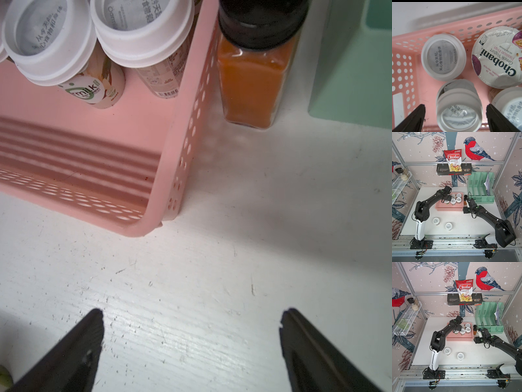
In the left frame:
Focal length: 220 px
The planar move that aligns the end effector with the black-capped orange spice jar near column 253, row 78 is 0.037 m right and 0.087 m up.
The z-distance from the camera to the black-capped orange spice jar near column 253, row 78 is 0.133 m.
